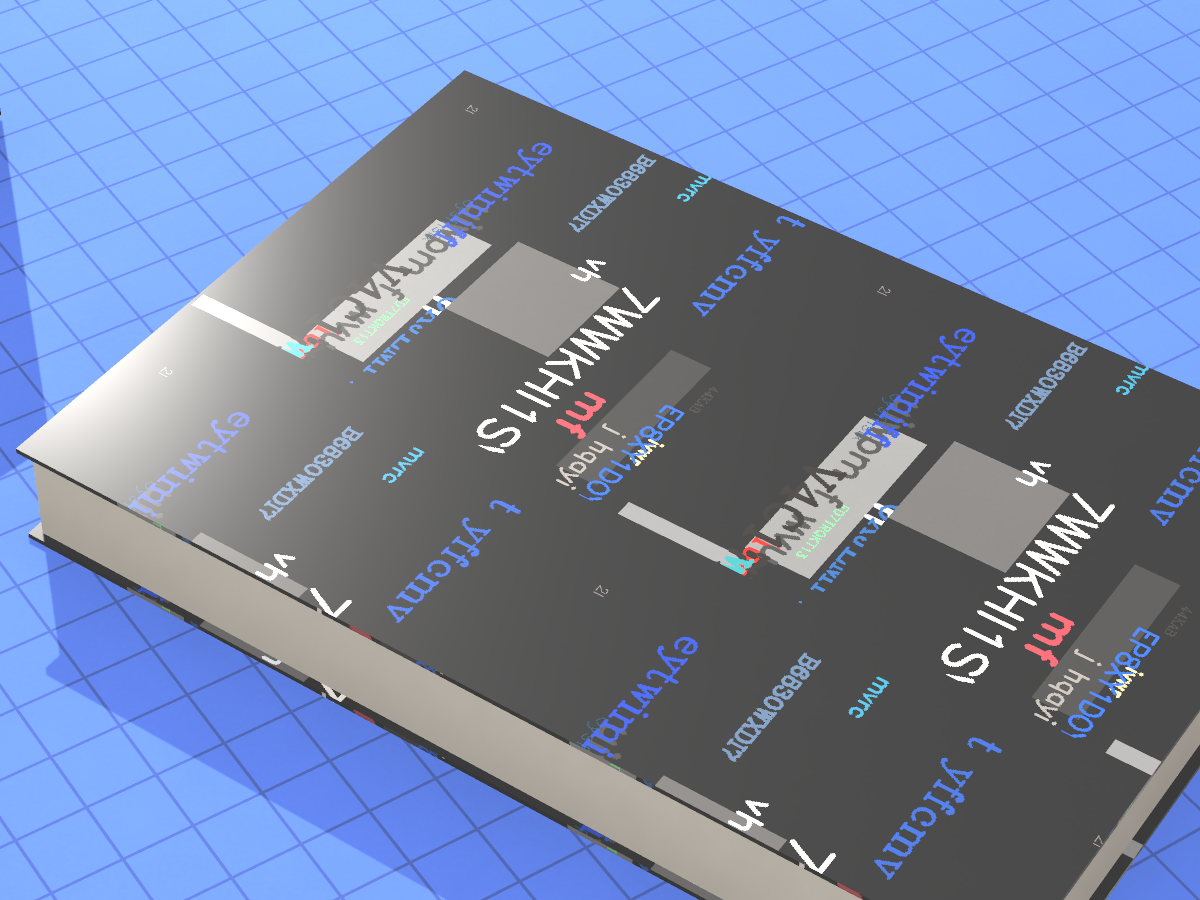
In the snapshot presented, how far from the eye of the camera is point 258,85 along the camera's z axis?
64.4cm

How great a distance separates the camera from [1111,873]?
50.1cm

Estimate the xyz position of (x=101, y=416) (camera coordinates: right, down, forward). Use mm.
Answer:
(-85, -6, 542)

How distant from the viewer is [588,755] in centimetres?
49.4

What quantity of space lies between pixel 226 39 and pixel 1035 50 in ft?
0.548

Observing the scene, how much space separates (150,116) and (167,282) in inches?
2.01

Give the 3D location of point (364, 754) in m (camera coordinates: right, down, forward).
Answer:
(-0.038, 0.049, 0.517)

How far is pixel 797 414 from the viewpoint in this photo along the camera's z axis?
1.792 feet

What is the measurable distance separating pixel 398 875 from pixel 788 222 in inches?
6.00

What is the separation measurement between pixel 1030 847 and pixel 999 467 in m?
0.082

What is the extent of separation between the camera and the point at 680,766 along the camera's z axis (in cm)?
48.9

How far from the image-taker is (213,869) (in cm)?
49.9

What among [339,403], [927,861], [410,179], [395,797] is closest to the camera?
[927,861]

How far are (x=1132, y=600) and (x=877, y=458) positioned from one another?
5.1cm

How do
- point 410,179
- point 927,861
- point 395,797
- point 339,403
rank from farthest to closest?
point 410,179, point 339,403, point 395,797, point 927,861

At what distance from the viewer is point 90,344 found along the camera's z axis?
0.587 meters

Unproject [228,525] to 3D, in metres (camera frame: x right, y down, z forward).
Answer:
(-0.061, 0.012, 0.524)

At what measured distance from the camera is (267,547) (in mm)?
520

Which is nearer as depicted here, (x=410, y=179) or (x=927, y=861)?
(x=927, y=861)

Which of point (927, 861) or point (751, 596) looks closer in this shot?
point (927, 861)

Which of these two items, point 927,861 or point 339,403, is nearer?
point 927,861

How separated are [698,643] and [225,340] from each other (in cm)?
10.7

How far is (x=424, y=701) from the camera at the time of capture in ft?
1.679
